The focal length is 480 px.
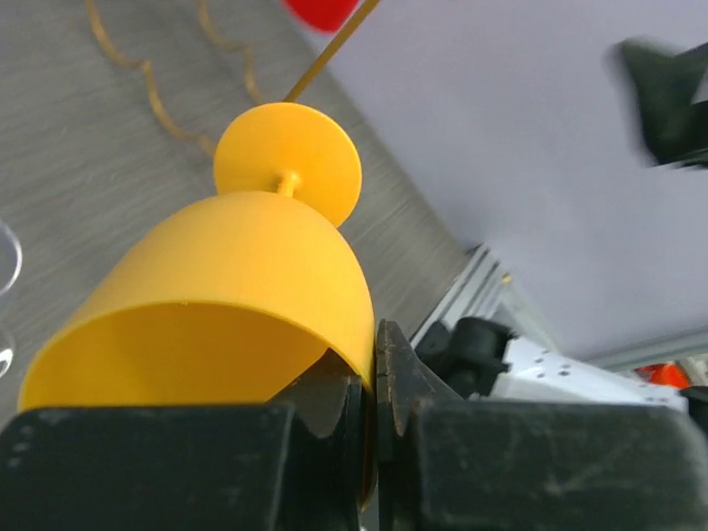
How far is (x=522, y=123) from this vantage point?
696 mm

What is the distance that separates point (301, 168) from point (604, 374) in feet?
1.44

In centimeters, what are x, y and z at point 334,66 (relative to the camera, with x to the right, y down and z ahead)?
(-3.1, -33.3, 80.2)

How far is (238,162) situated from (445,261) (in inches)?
23.00

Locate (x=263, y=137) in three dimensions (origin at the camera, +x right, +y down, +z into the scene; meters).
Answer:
(-0.044, -0.062, 0.235)

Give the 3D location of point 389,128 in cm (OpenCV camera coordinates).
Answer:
(6.2, -23.1, 80.6)

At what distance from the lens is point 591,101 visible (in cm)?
63.1

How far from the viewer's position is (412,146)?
81.1 cm

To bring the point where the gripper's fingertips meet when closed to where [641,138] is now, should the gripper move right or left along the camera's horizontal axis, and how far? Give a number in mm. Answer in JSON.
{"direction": "right", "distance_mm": 171}

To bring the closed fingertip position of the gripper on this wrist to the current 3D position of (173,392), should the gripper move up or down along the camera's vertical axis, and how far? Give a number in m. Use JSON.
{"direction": "down", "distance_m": 0.018}

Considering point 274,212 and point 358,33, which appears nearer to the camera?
point 274,212

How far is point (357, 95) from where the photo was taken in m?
0.80

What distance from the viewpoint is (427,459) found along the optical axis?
0.03m

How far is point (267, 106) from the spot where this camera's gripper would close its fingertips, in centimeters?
13.1

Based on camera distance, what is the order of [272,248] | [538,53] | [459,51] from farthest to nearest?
[459,51] → [538,53] → [272,248]

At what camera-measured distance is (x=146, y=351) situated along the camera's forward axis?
13.7cm

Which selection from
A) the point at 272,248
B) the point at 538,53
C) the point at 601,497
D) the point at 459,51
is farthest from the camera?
the point at 459,51

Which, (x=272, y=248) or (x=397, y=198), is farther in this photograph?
(x=397, y=198)

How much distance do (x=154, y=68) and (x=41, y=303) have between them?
0.32 meters

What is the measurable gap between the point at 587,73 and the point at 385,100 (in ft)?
1.03

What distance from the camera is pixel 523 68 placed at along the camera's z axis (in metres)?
0.66

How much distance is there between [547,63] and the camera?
2.091 ft

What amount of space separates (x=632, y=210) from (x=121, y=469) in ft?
2.54

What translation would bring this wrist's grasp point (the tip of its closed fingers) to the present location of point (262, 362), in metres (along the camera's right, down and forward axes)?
(-0.033, 0.012, 0.005)

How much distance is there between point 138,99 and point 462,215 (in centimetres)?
53.0

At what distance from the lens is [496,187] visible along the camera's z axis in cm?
77.5
